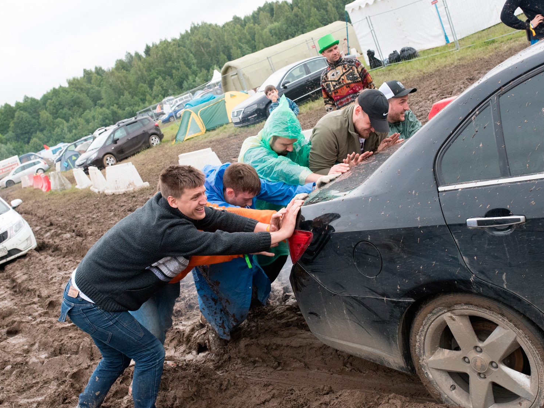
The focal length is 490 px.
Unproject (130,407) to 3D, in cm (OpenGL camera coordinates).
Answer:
(-103, -148, -351)

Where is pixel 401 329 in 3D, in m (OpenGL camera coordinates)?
(0.64, -0.62, -2.39)

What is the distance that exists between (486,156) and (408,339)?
3.29 ft

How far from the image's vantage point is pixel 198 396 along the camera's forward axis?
344cm

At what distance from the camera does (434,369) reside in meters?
2.37

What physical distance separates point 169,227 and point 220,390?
1446 millimetres

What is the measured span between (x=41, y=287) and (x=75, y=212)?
20.1 ft

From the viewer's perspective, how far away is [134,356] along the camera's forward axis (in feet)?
9.90

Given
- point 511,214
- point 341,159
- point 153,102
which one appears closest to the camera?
point 511,214

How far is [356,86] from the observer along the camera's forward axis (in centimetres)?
619

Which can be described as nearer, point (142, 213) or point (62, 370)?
point (142, 213)

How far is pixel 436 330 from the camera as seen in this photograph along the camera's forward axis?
228 centimetres

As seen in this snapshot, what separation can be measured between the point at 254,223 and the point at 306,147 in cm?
153

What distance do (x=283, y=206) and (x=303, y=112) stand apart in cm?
1133

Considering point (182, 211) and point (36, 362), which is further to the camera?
point (36, 362)

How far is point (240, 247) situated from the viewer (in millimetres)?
2775

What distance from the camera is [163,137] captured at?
24.7 meters

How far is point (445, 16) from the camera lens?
684 inches

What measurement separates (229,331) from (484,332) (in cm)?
225

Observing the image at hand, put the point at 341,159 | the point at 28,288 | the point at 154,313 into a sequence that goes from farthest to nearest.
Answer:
the point at 28,288, the point at 341,159, the point at 154,313

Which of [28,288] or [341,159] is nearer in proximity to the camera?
[341,159]

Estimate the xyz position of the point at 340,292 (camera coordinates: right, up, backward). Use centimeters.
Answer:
(36, -47, -258)

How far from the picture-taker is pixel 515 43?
1223 centimetres
